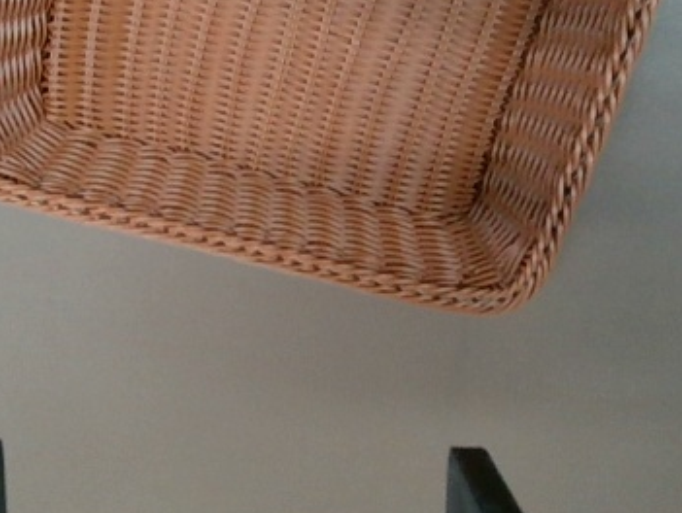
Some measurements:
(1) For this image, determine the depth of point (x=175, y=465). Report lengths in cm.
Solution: I'd say 54.7 cm.
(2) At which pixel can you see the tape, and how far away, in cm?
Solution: I'd need a view that shows the tape, and this one doesn't.
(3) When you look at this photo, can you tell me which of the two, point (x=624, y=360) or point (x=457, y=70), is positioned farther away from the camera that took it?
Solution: Point (x=624, y=360) lies farther out.
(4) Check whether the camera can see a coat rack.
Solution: no
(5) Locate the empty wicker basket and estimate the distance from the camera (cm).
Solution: (x=307, y=30), 42.9 cm
